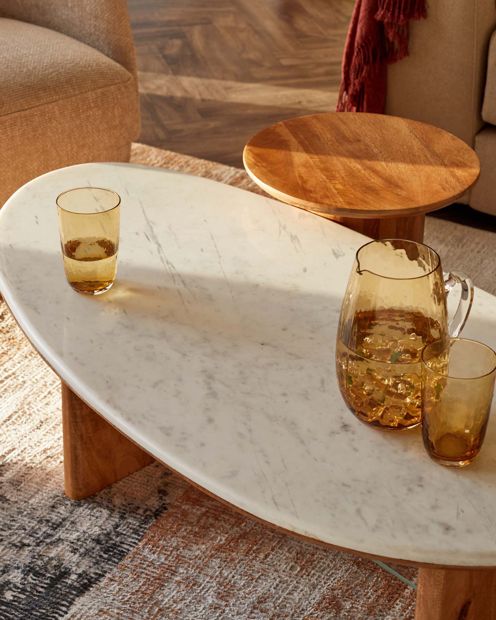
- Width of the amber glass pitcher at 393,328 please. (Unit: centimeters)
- 14.1 centimeters
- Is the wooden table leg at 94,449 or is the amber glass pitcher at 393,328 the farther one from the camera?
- the wooden table leg
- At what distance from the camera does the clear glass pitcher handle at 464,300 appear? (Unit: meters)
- 1.394 meters
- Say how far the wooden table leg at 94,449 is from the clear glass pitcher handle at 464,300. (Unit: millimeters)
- 677 millimeters
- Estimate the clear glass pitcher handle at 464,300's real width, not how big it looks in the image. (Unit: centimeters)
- 3.4 centimeters
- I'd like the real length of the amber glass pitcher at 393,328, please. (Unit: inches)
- 8.7 inches
